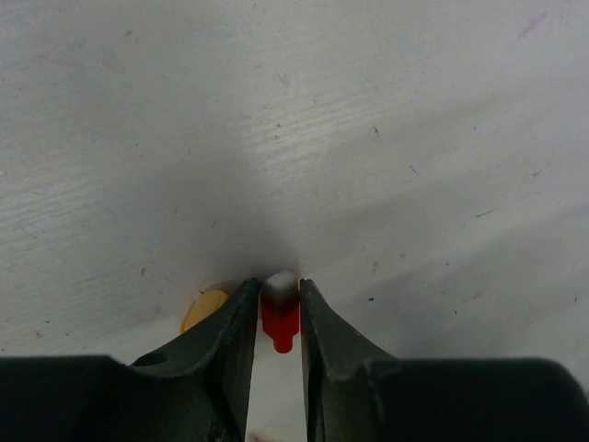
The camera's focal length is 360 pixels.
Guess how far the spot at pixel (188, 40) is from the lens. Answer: 4.0 in
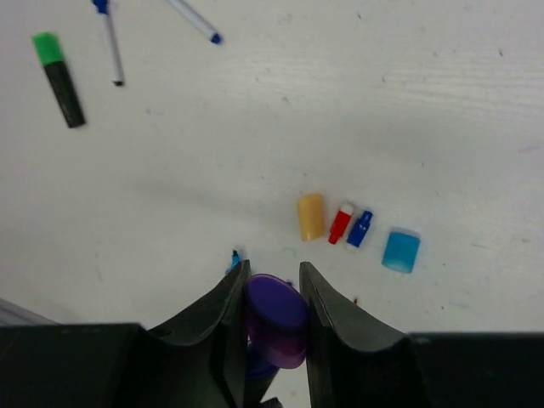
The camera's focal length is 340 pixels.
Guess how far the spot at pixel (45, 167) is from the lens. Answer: 17.3 in
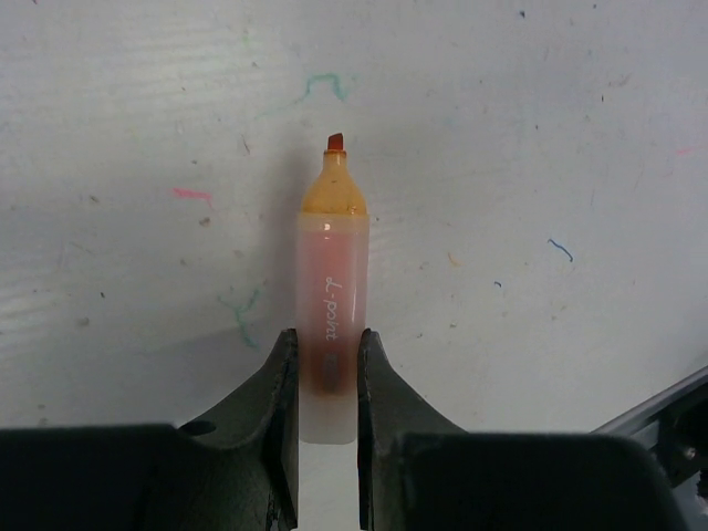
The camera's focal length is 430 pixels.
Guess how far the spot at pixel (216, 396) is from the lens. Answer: 6.4 in
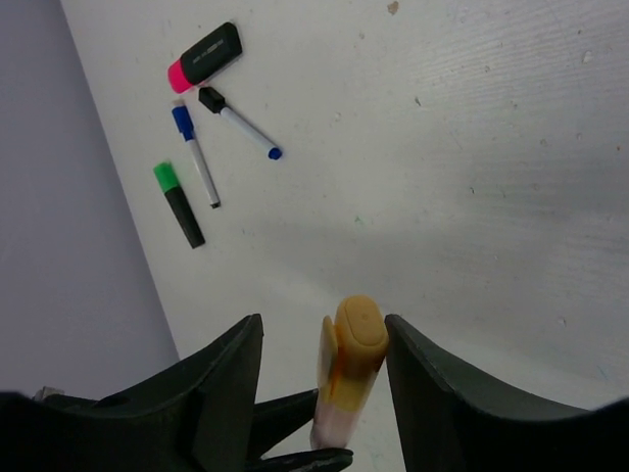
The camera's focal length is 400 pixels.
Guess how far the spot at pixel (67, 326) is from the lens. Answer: 26.0 in
